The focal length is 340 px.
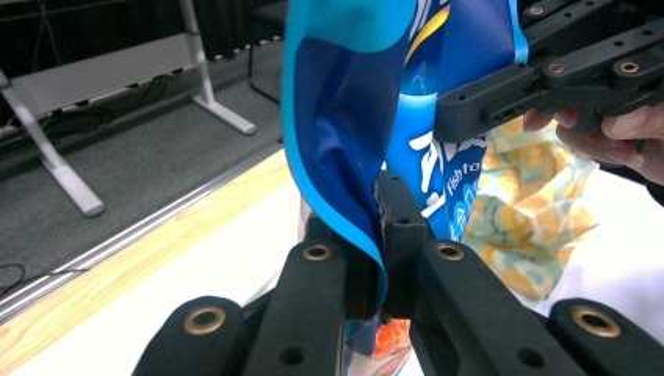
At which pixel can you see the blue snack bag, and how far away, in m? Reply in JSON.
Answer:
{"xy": [345, 133], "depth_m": 0.086}

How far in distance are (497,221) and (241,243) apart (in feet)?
0.991

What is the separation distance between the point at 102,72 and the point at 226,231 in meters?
1.412

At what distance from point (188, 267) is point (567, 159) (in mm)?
492

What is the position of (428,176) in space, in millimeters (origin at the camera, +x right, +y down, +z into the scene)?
(40, -5, 141)

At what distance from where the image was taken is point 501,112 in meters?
0.141

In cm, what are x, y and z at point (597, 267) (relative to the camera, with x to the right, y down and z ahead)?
(32.1, 9.5, 40.8)

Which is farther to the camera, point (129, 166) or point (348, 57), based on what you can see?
point (129, 166)

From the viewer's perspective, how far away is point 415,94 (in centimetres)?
13.5

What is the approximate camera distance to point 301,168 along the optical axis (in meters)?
0.069

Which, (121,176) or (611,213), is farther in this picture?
(121,176)

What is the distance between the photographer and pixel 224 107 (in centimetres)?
188.1

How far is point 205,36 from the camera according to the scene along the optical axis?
2.190 metres

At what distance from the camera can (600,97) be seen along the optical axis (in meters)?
0.134

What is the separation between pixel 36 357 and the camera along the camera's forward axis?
1.032 ft

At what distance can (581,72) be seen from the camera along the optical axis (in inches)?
5.23

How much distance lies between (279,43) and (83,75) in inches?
58.76

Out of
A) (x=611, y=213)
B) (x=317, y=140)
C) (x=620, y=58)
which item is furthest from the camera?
(x=611, y=213)
